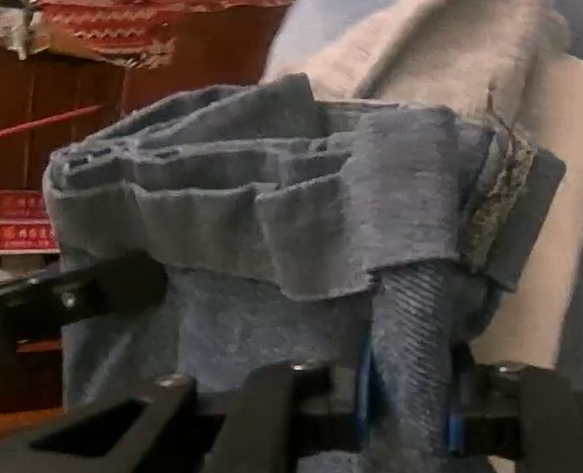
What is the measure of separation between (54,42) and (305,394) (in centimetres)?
279.3

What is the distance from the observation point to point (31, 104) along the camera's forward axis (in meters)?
2.632

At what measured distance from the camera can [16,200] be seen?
265.6cm

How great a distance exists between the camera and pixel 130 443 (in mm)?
75

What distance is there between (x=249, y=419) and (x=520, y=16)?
0.176 metres

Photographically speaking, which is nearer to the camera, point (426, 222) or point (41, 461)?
point (41, 461)

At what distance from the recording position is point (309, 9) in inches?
16.51

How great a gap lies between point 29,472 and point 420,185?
0.086 m

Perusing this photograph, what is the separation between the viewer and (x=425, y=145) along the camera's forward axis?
0.390 feet

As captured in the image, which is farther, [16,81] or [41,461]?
[16,81]

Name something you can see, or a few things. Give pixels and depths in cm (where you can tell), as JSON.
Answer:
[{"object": "folded beige garment", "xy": [508, 38], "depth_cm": 19.9}, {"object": "jeans", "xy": [293, 213]}]

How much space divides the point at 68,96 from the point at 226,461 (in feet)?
9.578

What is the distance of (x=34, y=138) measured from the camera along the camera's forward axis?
104.40 inches

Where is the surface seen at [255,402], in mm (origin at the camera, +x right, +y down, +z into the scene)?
(-6, 25, 90)

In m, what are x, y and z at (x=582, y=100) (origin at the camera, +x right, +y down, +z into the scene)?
(0.106, -0.050, 0.206)

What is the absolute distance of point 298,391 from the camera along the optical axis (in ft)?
0.322

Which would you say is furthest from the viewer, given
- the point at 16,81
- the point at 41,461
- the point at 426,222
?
the point at 16,81

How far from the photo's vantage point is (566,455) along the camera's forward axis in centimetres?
6.9
